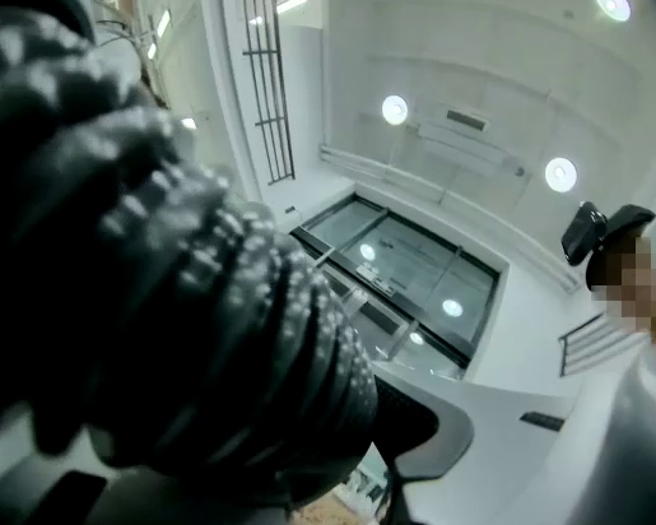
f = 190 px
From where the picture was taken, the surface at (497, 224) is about 2.63 metres away.
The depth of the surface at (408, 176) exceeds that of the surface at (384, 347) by 1.20 metres.
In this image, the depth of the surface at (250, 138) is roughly 2.86 metres.
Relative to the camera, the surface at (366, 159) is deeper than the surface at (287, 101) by 0.78 metres.
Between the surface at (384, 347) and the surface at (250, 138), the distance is 3.79 metres.
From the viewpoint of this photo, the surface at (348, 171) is 4.27 metres away.
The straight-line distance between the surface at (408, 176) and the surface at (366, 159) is 1.00 metres.
